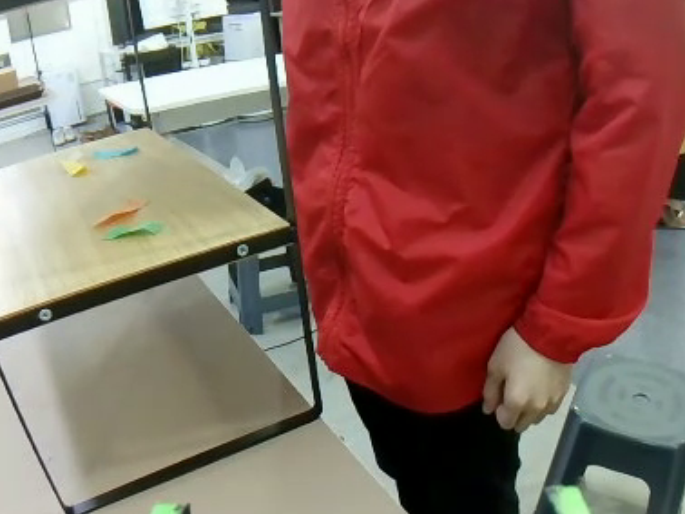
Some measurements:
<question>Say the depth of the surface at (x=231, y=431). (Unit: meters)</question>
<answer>0.490</answer>
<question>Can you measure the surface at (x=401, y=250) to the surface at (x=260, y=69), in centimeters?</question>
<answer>171.3</answer>
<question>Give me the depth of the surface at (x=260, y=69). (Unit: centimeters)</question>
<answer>215.8</answer>
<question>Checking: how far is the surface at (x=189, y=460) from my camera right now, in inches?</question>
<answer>17.8</answer>
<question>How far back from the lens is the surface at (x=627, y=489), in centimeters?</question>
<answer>137.0</answer>
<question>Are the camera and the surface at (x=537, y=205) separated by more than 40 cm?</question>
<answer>Yep.</answer>
